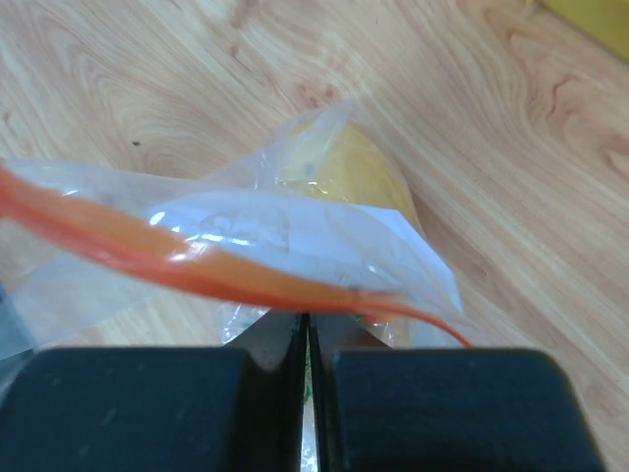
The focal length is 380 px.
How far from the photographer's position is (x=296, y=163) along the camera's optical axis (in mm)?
234

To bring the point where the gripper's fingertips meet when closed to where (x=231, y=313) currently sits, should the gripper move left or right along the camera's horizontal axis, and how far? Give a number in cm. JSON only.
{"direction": "left", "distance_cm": 5.0}

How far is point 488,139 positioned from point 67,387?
0.229 m

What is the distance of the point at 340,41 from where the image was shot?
9.57 inches

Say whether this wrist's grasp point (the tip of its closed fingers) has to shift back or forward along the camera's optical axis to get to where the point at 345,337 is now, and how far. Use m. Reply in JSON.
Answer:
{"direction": "back", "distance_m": 0.064}

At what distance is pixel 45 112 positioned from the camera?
302mm

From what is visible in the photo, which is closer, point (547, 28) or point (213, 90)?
point (547, 28)

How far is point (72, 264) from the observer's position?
0.279 metres

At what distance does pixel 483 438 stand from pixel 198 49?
29.8cm

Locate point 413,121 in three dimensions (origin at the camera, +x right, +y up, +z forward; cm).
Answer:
(6.1, 6.7, 22.6)

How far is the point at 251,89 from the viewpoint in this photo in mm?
256

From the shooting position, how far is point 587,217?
0.649 ft

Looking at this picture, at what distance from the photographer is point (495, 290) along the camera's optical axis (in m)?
0.206

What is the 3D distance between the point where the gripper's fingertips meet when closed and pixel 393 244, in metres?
0.083

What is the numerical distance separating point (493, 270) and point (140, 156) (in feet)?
0.806

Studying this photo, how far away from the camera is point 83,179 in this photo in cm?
28.1

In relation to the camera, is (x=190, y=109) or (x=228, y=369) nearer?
(x=228, y=369)

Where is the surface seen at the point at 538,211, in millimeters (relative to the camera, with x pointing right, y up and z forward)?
(123, 12, 204)

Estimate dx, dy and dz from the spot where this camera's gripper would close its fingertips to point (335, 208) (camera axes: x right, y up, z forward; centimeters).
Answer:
(1.6, 3.5, 7.5)

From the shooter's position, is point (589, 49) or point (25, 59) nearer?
point (589, 49)

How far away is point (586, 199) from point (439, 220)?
75 millimetres

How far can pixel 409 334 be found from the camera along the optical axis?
20.9 centimetres

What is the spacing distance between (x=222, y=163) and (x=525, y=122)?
185mm

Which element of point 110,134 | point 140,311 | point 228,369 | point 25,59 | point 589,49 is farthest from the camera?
point 25,59

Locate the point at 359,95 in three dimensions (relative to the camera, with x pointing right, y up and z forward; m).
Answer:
(0.030, 0.086, 0.236)

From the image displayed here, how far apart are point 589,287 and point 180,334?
0.242 m

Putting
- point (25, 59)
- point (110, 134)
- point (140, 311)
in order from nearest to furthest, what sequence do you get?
1. point (140, 311)
2. point (110, 134)
3. point (25, 59)
